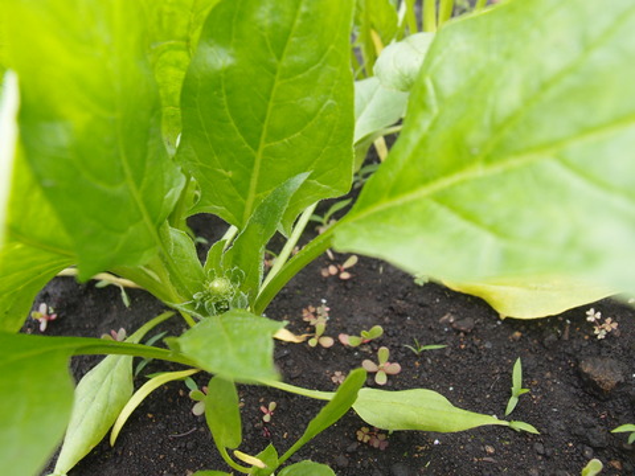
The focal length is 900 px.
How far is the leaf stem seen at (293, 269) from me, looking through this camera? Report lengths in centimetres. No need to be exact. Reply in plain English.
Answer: It's 38 centimeters away.
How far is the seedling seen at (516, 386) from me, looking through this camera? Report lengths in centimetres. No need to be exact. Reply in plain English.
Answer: It's 40 centimeters away.
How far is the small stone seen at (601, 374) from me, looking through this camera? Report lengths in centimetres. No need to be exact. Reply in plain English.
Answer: It's 40 centimeters away.
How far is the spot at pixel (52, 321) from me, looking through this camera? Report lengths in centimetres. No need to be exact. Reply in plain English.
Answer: It's 46 centimeters away.
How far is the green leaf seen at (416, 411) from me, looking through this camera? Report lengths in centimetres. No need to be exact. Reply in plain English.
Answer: It's 37 centimeters away.
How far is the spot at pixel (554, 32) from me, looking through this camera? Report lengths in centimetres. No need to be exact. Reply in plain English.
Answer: It's 28 centimeters away.
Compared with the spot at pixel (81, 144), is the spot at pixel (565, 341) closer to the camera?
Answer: No.
